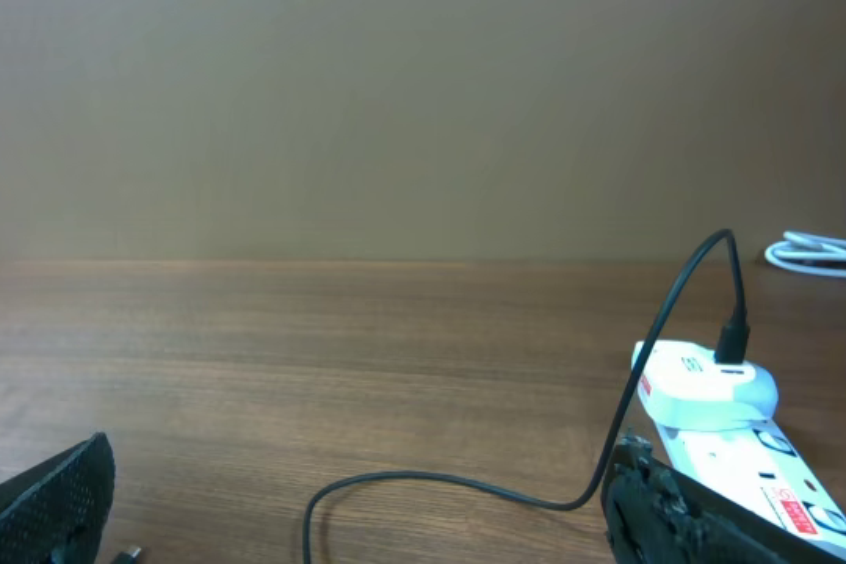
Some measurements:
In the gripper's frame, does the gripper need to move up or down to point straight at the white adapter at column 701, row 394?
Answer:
It's down.
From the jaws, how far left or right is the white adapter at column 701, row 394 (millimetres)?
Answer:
Something like 202 mm right.
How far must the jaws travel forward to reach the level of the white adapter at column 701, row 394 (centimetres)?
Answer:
Looks like 17.5 cm.
